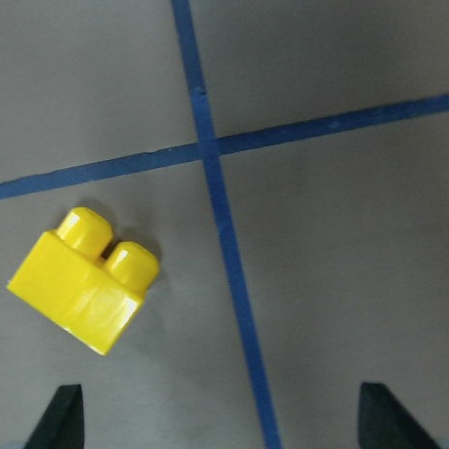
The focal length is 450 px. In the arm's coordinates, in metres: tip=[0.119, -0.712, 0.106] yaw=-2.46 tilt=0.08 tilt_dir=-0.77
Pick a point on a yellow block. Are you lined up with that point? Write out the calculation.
Yellow block: at (86, 293)
Going straight down, the gripper lands at: (212, 319)
Gap right in the image ~ -0.066 m
Gap up in the image ~ 0.022 m
Image right, in the arm's axes = (cos(yaw), sin(yaw)) = (cos(-2.46), sin(-2.46)) = (-0.777, -0.630)
Image up, in the arm's axes = (-sin(yaw), cos(yaw)) = (0.630, -0.777)
Move = gap right * image right + gap up * image up = -0.066 * (-0.777, -0.630) + 0.022 * (0.630, -0.777) = (0.065, 0.024) m
Goal = tip + move = (0.119, -0.712) + (0.065, 0.024) = (0.184, -0.688) m
Length of the move = sqrt(0.065**2 + 0.024**2) = 0.069 m
Lined up (within 0.02 m)? 0.069 >= 0.02, so no
